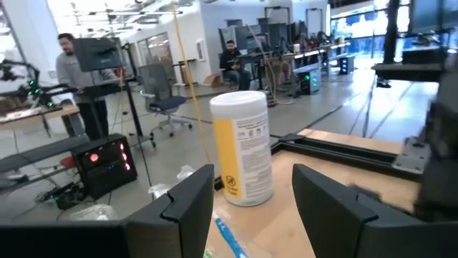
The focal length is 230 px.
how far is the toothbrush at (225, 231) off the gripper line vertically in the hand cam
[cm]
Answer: 16.4 centimeters down
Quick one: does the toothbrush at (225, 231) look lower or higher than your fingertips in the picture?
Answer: lower
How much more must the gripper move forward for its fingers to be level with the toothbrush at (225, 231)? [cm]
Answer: 13.6 centimeters
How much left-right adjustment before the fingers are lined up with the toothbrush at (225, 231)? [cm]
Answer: 1.8 centimeters to the left
